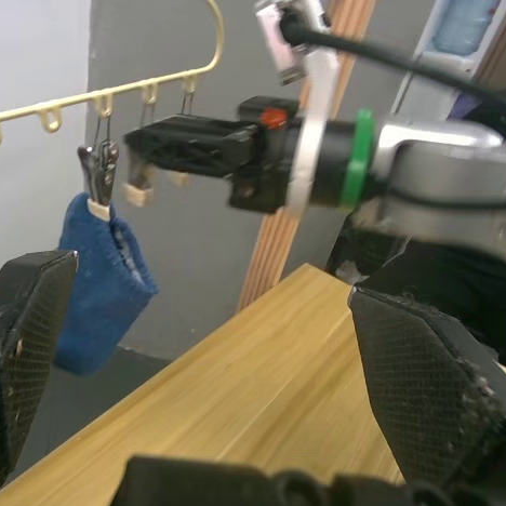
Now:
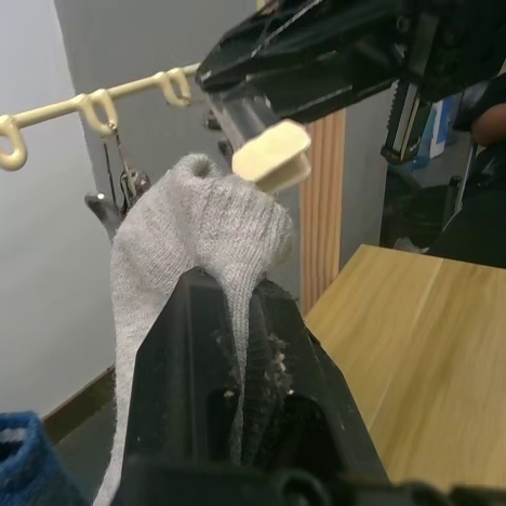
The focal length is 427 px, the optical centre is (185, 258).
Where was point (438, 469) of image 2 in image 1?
[300, 453]
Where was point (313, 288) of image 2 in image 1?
[253, 288]
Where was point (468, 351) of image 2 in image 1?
[356, 374]
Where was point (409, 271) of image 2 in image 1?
[335, 297]
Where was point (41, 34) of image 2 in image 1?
out of view
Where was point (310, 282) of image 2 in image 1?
[253, 283]
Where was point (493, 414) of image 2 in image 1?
[355, 424]
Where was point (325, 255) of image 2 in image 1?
[272, 265]
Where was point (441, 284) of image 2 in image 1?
hidden
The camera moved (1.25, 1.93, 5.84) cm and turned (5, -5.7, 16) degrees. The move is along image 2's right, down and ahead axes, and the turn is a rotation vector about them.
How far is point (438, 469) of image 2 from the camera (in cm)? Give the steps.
Match in image 1: (300, 453)
Lens distortion: too large to triangulate
Depth ≈ 28.0 cm
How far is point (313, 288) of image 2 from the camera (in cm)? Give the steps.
Match in image 1: (253, 288)
Lens distortion: small
Corrected for the turn = (253, 288) rotated by (-5, 5.7, -16) degrees = (309, 300)
Parallax in y = 300 - 288 = 12 px
Pixels from centre = 300 - 258 = 42 px
Depth = (focal length · move down - pixels from centre · move ahead) / parallax = (427 · 1.93 - 42 · 5.84) / 12 = (824.11 - 245.28) / 12 = 578.83 / 12 = 48.2 cm
